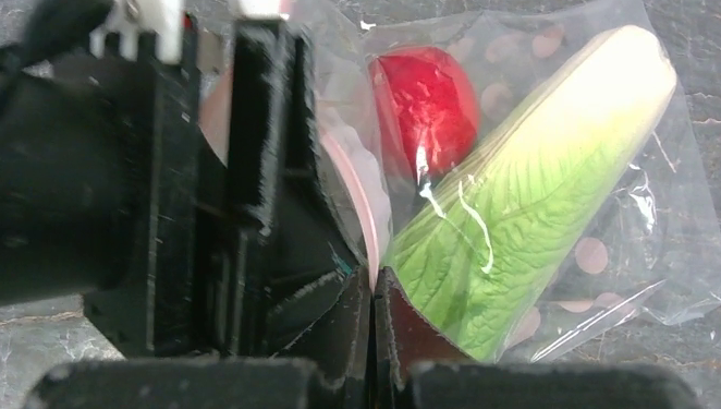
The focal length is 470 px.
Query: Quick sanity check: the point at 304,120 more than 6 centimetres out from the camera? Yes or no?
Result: yes
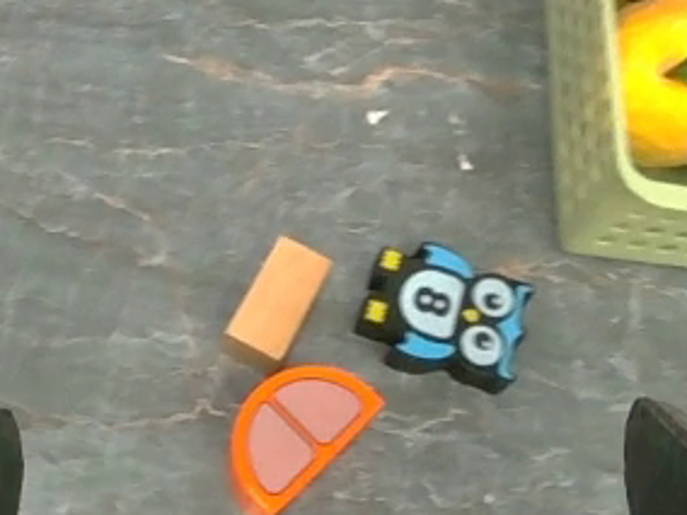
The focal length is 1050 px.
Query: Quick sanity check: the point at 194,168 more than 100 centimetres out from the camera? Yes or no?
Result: no
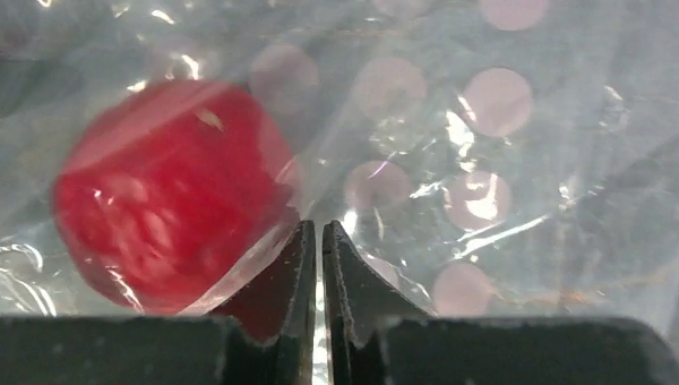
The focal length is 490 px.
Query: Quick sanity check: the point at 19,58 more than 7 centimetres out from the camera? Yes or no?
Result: yes
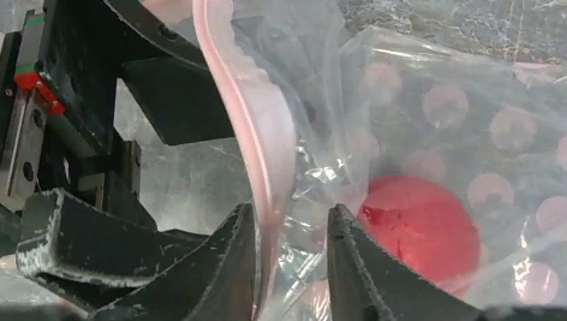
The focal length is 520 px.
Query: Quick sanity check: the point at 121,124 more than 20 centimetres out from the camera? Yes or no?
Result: yes
